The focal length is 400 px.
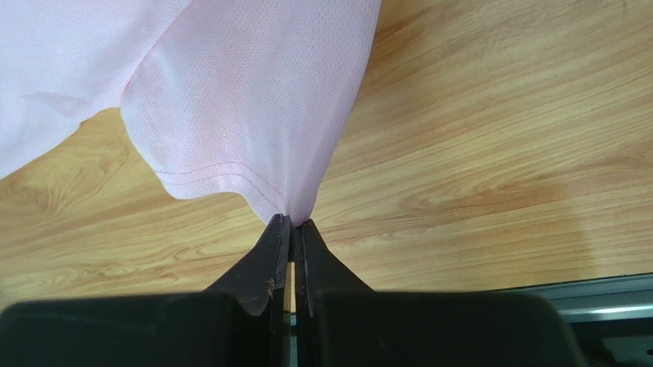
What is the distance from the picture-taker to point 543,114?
17.4 cm

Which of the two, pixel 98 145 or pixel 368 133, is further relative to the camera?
pixel 98 145

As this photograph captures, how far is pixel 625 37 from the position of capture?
15.1 centimetres

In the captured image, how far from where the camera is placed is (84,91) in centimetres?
20.9

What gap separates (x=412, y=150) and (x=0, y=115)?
0.255m

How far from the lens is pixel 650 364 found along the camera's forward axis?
0.241 m

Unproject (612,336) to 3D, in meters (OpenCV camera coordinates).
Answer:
(0.160, 0.086, 0.234)

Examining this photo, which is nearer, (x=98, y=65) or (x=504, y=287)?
(x=98, y=65)

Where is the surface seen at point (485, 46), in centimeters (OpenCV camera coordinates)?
(6.4, -5.5, 16.2)

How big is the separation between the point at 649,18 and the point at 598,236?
0.105 m

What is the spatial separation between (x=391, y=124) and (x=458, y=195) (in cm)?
5.3

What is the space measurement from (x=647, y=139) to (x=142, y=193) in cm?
27.1

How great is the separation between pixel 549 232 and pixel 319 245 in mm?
154

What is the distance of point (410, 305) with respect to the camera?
0.111 feet

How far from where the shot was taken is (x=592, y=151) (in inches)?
7.07

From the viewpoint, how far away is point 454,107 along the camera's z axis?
7.07 inches

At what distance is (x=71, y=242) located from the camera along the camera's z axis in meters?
0.309

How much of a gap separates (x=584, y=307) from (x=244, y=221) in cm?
20.4

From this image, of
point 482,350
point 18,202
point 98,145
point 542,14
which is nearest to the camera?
point 482,350

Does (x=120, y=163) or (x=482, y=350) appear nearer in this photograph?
(x=482, y=350)

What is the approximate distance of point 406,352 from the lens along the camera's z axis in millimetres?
31

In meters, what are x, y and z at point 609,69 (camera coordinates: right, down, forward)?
(0.109, -0.044, 0.158)

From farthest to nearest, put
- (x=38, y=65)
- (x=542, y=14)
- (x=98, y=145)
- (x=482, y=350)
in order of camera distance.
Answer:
(x=98, y=145)
(x=38, y=65)
(x=542, y=14)
(x=482, y=350)
